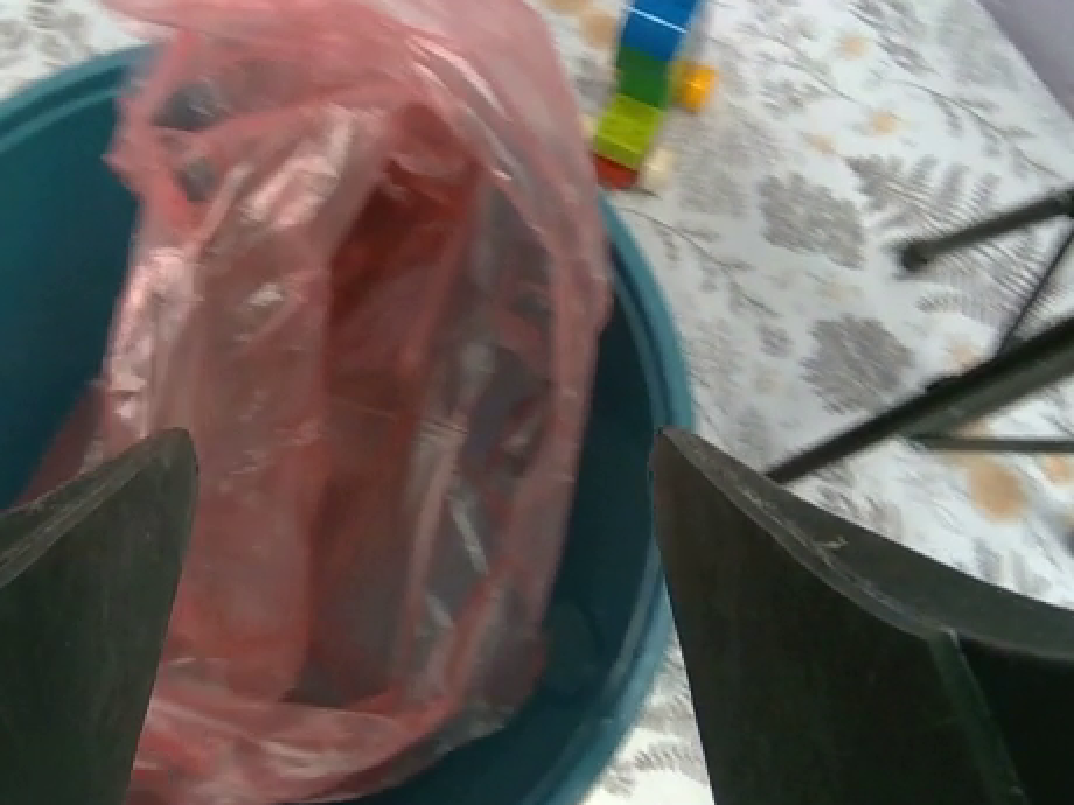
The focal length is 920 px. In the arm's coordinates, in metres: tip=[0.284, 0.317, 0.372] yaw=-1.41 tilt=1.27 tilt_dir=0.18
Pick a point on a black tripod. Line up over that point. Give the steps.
Black tripod: pixel (1023, 367)
Where the gripper would land: (453, 634)
Error right in the image ≈ 0.199 m
Error up in the image ≈ 0.072 m
Image right, in the arm's axes = (cos(yaw), sin(yaw)) = (cos(-1.41), sin(-1.41)) = (0.160, -0.987)
Image up, in the arm's axes = (-sin(yaw), cos(yaw)) = (0.987, 0.160)
Move = error right × image right + error up × image up = 0.199 × (0.160, -0.987) + 0.072 × (0.987, 0.160) = (0.103, -0.185) m
Target = tip + move = (0.284, 0.317) + (0.103, -0.185) = (0.387, 0.132) m
Length of the move = √(0.103² + (-0.185)²) = 0.212 m
Lined up to begin with (within 0.02 m)? 0.212 ≥ 0.02, so no
